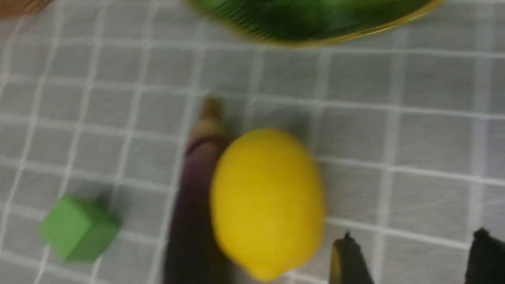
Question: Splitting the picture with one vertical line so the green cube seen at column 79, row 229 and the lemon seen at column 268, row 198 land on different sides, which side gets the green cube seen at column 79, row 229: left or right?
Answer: Left.

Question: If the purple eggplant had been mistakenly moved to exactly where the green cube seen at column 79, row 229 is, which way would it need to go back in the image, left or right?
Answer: Right.

